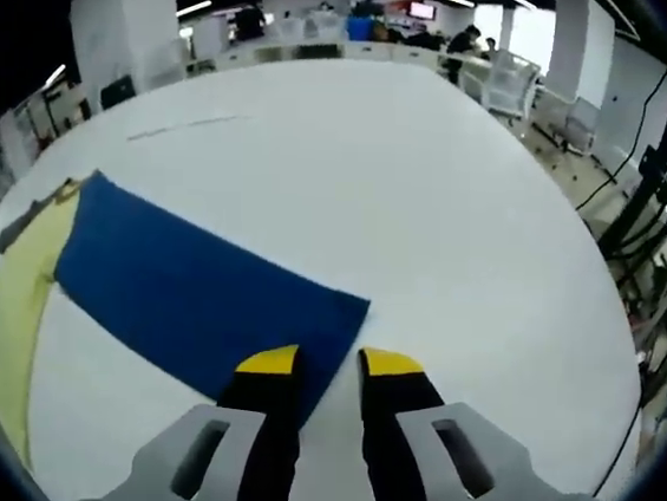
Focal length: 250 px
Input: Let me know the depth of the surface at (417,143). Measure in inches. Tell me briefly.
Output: Estimated at 10.4 inches.
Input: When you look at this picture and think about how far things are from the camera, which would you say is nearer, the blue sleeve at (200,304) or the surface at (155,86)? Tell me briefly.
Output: Closer: the blue sleeve at (200,304)
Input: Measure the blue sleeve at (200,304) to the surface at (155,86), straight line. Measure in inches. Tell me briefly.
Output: Looks like 120.2 inches.
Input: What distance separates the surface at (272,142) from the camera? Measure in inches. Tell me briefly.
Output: Estimated at 10.4 inches.
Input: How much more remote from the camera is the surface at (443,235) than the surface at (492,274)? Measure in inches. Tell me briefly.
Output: Around 0.9 inches deeper.
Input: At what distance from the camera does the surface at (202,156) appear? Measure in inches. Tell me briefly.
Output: About 10.0 inches from the camera.
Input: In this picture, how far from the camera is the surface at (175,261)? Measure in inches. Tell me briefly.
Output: 6.1 inches, roughly.
